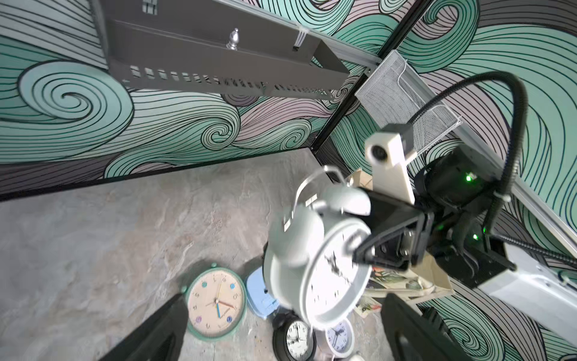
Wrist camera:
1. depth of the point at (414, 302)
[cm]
It's roughly 45.0 cm from the lens.
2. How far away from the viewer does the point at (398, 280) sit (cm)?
42.4 cm or so.
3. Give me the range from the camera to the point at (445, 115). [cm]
Its depth is about 55.7 cm.
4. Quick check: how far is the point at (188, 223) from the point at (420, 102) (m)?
0.709 m or so.
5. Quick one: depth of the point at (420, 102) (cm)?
Its depth is about 58.4 cm.
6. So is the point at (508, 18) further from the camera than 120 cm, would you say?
no
